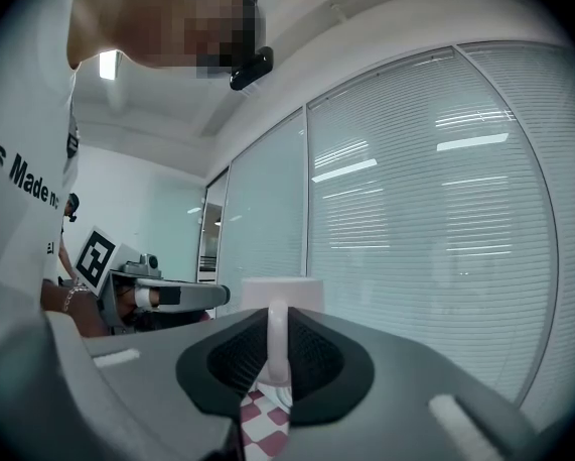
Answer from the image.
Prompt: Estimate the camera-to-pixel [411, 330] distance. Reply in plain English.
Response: Depth: 422 millimeters.

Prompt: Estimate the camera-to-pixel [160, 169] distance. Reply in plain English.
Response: Depth: 2153 millimeters.

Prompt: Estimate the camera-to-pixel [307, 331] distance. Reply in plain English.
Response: Depth: 78 millimeters.

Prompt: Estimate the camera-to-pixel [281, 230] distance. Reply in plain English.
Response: Depth: 1019 millimeters.

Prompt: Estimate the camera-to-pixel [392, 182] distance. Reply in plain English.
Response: Depth: 580 millimeters.

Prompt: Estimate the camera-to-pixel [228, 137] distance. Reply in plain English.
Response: Depth: 2273 millimeters.

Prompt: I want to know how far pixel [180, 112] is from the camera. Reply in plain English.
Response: I'd estimate 2196 millimeters.

